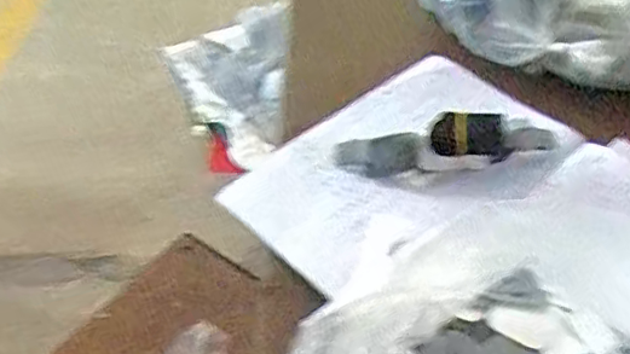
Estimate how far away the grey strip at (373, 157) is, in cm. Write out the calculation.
Edge pixels: (334, 161), (422, 148)
Physical span ~ 7.1 cm
Span in the image = sqrt((422 - 334)**2 + (161 - 148)**2) = 89 px
Focal length ~ 680 px
Distance from the camera = focal length * physical span / span in the image = 680 * 7.1 / 89 = 54.2 cm
